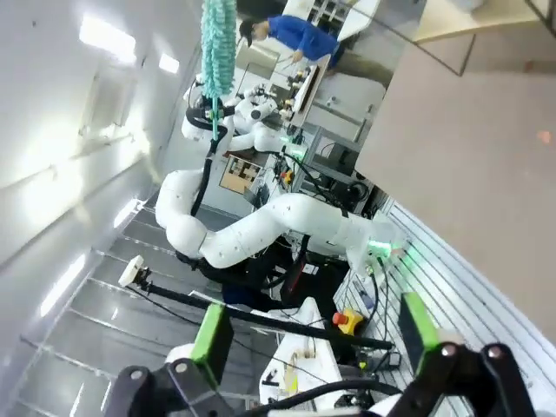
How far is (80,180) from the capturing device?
250.6cm

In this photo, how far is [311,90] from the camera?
6.284 ft

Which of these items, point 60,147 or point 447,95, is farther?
point 60,147

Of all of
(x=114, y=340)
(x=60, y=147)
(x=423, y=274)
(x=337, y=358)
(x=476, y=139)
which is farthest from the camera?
(x=114, y=340)

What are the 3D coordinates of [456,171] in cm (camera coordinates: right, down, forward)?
(37.0, -9.1, 55.4)

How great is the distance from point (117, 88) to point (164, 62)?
98.0 cm

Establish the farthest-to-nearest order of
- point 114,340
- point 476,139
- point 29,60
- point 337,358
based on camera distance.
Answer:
point 114,340 → point 29,60 → point 337,358 → point 476,139

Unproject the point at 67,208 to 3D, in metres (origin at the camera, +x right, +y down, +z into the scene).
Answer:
(-1.828, -0.071, 2.424)

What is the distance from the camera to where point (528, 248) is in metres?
0.34

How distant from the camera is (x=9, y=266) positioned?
177.0 centimetres

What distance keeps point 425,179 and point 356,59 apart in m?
1.62

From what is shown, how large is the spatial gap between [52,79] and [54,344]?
7.262 ft

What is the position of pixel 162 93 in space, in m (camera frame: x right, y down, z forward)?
(-1.389, -1.566, 3.643)

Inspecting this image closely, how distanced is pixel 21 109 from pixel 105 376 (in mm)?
2202

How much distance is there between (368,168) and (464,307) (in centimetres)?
54.9

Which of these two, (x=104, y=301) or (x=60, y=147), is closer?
(x=60, y=147)

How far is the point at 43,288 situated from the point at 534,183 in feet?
10.70

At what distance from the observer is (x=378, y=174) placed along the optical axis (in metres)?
0.90

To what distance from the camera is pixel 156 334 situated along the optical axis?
3.02 m

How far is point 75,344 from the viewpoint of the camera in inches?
92.46

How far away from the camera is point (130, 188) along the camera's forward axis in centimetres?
392.8

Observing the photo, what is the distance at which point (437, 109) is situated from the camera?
66.2 cm

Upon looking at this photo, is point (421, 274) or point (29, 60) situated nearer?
point (421, 274)
